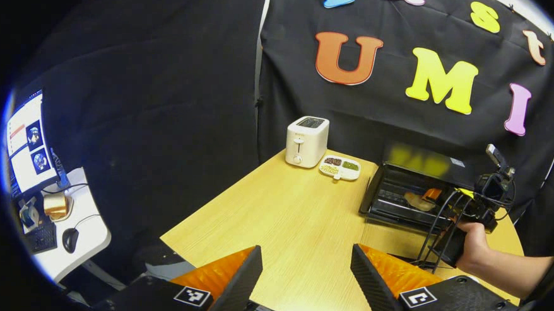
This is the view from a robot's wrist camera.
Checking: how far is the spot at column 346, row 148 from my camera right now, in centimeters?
The depth is 89.4 centimeters.

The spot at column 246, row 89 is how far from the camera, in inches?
Somewhere near 34.9 inches.

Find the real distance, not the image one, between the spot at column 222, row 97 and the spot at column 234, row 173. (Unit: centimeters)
About 45.6 centimeters, straight-line.

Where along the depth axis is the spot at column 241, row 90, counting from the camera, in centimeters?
About 87.3 centimeters from the camera.

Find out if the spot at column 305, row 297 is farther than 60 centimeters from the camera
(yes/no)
no

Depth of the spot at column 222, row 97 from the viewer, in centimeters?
The camera is 82.8 centimeters from the spot at column 222, row 97.

